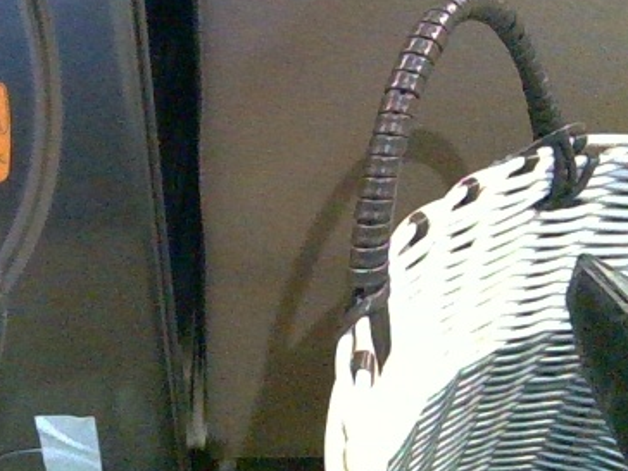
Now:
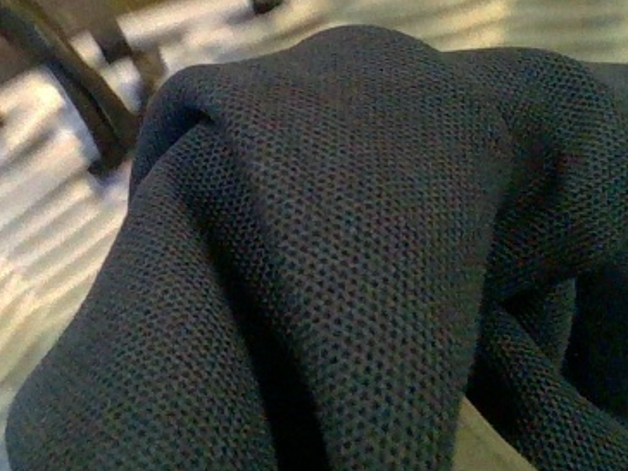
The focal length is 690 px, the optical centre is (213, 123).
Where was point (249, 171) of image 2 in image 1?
moved
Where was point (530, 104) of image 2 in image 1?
out of view
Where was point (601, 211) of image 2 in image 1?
out of view
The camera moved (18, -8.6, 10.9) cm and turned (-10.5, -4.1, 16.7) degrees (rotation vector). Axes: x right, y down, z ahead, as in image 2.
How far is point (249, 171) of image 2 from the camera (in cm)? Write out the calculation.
Same point in image 1: it moved, so can't triangulate
Estimated depth: about 6.9 cm
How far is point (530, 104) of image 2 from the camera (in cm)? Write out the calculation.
Same point in image 1: out of view, so can't triangulate
Estimated depth: about 8.9 cm
